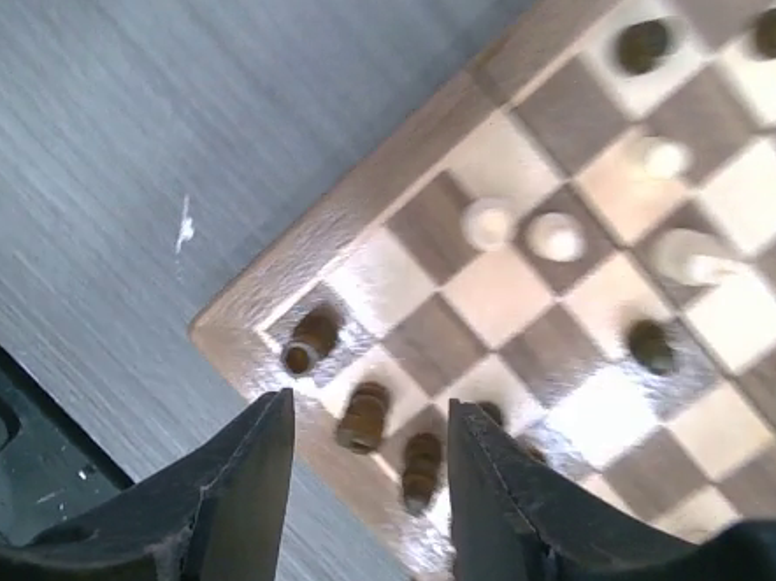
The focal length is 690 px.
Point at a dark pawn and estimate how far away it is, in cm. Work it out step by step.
Pixel: (645, 43)
Edges: (637, 25), (651, 69)
Apparent size = √((651 - 637)² + (69 - 25)²) = 46 px
Real size ≈ 1.4 cm
Depth = focal length × real size / apparent size = 690 × 1.4 / 46 = 21.0 cm
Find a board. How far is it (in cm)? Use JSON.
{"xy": [696, 451], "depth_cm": 25.1}
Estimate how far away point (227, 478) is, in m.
0.10
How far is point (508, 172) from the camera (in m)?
0.23
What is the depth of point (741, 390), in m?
0.24
